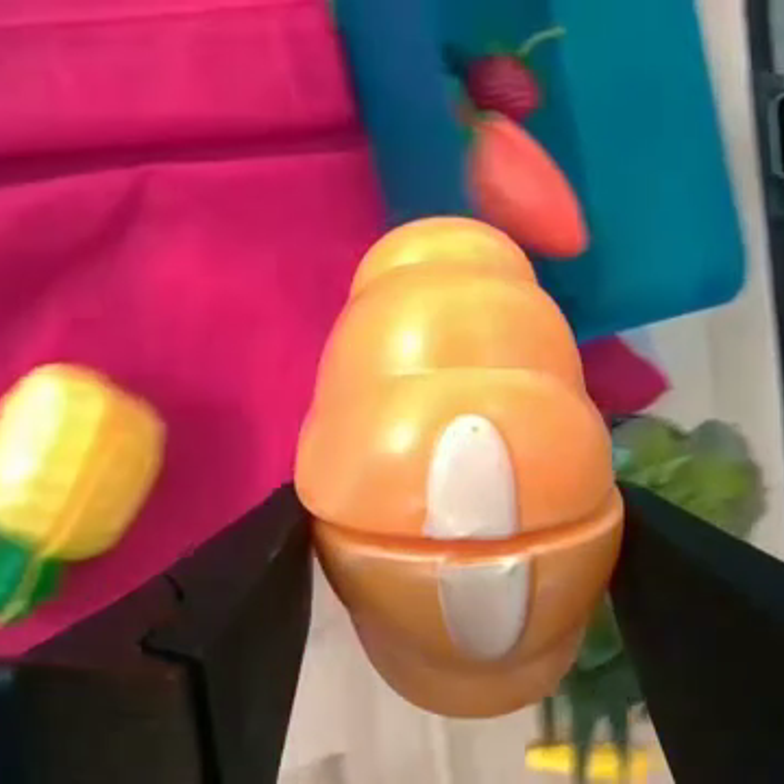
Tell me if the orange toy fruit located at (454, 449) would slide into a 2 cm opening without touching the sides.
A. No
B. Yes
A.
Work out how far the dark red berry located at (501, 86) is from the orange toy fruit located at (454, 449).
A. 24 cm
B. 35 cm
A.
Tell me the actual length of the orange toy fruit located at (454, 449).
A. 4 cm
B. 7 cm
B.
